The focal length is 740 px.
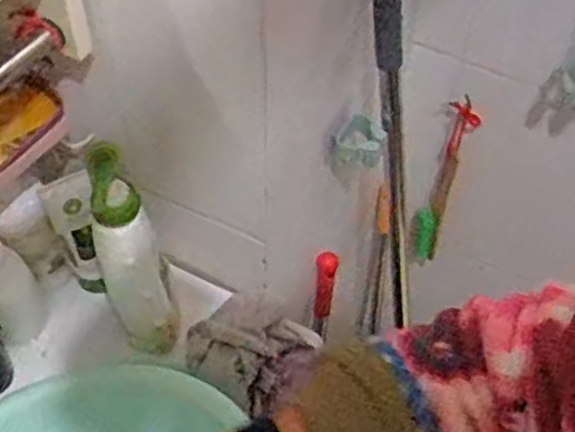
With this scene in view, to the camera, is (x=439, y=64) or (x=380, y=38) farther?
(x=439, y=64)

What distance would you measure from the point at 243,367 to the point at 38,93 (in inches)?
11.44

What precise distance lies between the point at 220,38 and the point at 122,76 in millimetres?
131

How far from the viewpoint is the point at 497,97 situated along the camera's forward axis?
82.8cm

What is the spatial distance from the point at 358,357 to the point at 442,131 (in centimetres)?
58.5

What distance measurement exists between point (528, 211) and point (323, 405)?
68.0 centimetres

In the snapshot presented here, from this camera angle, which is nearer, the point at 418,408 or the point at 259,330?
the point at 418,408

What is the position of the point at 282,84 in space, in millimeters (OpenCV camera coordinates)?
(-5, -129, 722)

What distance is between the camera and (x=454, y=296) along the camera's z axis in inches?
43.55

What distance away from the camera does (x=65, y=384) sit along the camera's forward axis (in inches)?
25.12

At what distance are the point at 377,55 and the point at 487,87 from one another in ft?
0.673

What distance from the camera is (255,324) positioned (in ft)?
2.195

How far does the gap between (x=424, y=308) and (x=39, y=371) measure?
2.025 ft

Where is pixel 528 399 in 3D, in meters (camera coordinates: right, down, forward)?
(0.110, 0.083, 0.336)

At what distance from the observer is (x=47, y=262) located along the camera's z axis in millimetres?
699

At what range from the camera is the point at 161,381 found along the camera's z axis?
0.638m

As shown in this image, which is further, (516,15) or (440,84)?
(440,84)

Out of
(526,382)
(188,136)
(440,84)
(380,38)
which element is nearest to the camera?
(526,382)

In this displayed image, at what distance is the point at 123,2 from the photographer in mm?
560

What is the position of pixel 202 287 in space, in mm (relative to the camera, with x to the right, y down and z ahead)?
(-84, 70, 740)

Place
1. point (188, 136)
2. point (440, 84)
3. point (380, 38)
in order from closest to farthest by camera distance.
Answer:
1. point (380, 38)
2. point (188, 136)
3. point (440, 84)

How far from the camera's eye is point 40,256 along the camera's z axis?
0.694 metres

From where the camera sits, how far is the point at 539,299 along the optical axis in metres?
0.361
